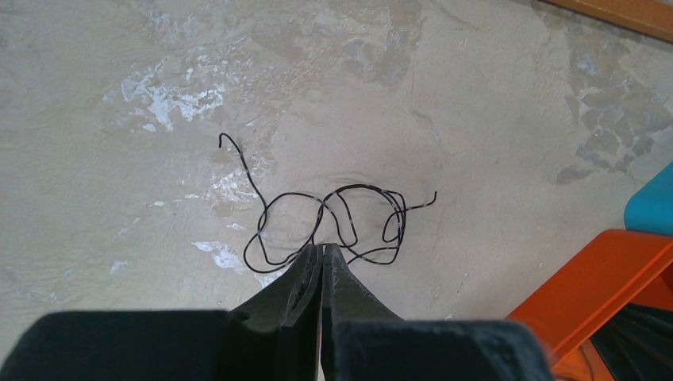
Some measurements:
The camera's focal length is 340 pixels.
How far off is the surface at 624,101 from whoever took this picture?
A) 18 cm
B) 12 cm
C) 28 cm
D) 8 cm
C) 28 cm
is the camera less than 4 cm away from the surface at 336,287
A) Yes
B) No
B) No
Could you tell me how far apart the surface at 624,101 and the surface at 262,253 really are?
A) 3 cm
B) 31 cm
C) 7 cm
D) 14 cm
B) 31 cm
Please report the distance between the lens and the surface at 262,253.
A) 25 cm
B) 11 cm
A) 25 cm
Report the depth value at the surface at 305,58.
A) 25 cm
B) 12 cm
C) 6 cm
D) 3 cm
A) 25 cm
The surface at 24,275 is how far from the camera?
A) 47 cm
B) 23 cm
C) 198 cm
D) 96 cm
B) 23 cm
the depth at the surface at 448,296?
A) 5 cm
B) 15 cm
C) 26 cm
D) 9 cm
C) 26 cm
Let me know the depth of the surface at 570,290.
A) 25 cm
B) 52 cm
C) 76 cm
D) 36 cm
A) 25 cm
